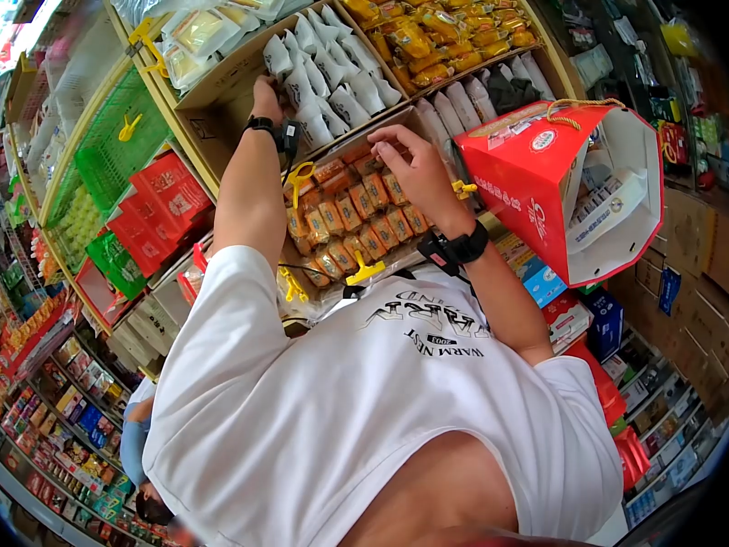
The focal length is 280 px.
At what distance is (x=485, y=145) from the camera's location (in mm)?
408

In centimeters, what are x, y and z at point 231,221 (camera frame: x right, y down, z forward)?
(-14.1, -5.4, 27.2)

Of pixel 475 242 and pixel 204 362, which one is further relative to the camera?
pixel 475 242

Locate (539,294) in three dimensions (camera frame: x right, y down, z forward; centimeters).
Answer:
(84.1, 11.1, 115.2)

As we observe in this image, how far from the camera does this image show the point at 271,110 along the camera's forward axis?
423 mm

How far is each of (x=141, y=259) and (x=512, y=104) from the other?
0.952 meters

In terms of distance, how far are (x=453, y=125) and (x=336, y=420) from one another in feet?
1.970

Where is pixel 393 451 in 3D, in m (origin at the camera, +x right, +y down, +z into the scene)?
(0.022, 0.122, 0.164)

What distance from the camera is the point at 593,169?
0.299 metres

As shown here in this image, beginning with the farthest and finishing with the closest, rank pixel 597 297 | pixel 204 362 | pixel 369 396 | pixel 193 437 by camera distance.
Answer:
pixel 597 297
pixel 369 396
pixel 204 362
pixel 193 437

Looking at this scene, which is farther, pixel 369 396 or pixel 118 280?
pixel 118 280

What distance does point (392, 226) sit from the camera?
616 millimetres

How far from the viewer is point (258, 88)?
0.405 m

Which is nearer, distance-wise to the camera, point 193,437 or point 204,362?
point 193,437

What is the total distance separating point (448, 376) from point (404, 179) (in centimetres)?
23.1

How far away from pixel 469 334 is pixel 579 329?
129.5 cm

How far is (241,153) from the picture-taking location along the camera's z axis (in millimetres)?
325

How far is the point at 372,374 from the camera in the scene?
0.761 ft

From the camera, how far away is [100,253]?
49.3cm

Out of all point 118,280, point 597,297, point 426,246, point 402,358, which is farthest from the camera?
point 597,297

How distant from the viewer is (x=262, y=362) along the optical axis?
21.1cm

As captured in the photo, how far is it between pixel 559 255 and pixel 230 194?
1.349ft

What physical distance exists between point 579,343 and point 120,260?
6.622ft
